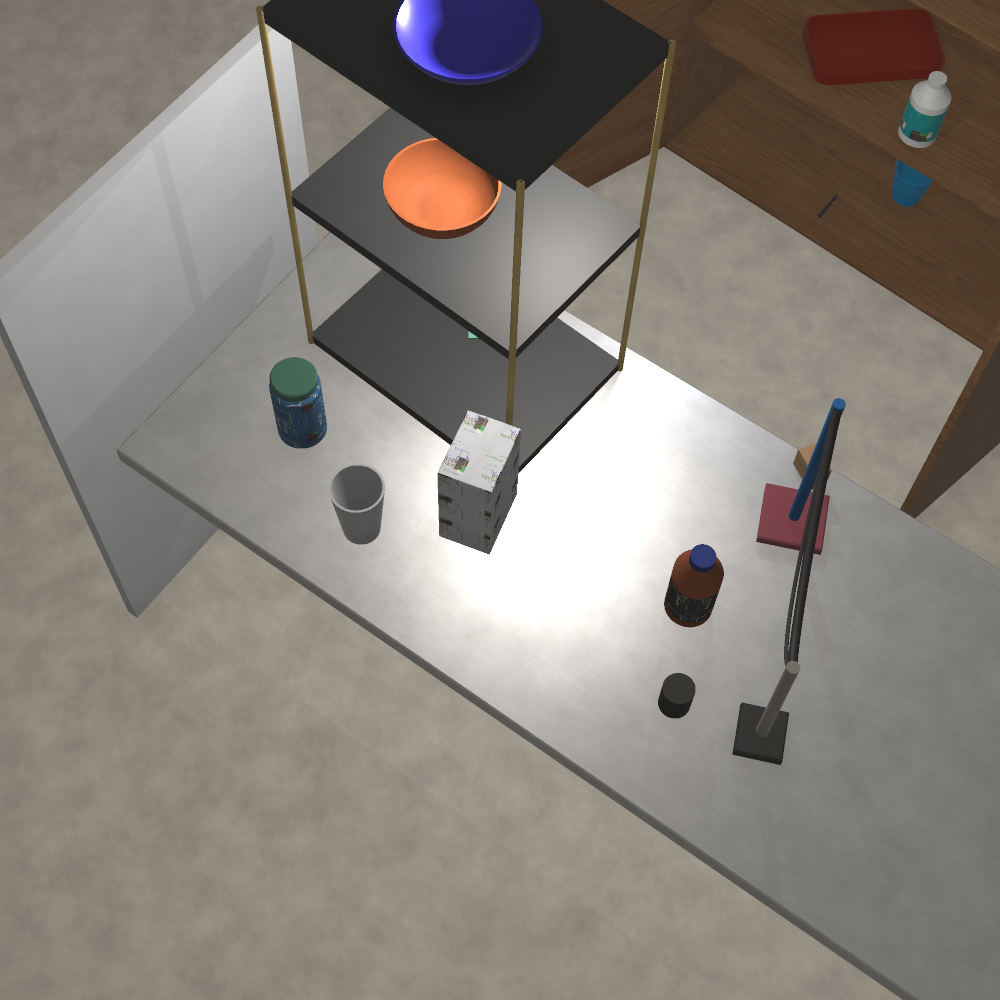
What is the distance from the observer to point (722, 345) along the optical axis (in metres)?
2.88

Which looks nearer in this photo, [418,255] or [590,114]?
[590,114]

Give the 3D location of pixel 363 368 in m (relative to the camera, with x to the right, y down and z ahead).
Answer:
(-0.178, -0.171, 2.026)

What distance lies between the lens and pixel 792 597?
5.801 feet

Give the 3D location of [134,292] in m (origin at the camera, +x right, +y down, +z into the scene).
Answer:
(-0.482, -0.274, 2.049)

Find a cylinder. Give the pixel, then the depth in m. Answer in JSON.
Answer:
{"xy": [676, 695], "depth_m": 1.787}

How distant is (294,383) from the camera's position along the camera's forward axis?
6.179ft

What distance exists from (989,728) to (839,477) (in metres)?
0.36

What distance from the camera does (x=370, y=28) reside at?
153.7 cm

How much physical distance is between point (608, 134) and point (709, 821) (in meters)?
1.58

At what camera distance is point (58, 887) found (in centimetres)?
238.4

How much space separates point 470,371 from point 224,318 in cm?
46.6

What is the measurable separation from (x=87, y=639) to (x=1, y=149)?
108.8 cm

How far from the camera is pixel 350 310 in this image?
2069 millimetres

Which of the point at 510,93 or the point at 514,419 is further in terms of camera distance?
the point at 514,419

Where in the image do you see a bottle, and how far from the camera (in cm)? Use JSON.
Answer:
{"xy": [694, 586], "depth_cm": 179.2}

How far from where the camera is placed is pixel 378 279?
2094 mm

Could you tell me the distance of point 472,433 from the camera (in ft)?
5.96

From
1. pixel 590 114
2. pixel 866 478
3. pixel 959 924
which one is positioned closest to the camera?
pixel 590 114
